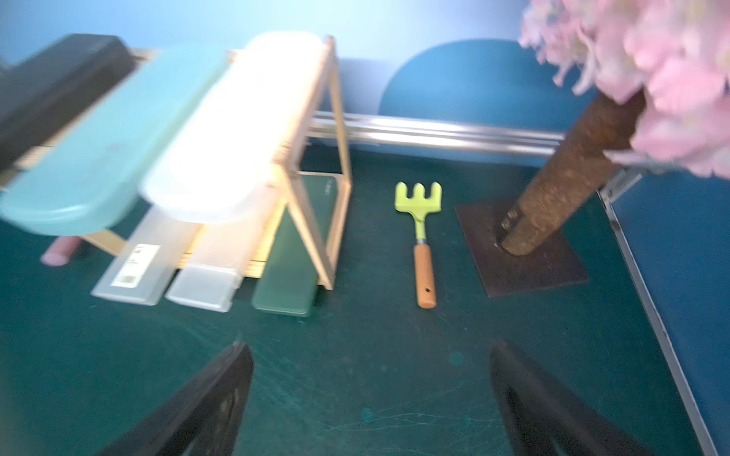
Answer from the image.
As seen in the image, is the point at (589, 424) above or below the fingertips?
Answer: below
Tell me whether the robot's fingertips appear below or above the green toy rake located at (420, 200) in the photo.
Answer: below
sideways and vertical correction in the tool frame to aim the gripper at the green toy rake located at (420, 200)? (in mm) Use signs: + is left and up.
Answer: [-89, -78]
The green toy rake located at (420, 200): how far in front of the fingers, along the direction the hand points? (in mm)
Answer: 327
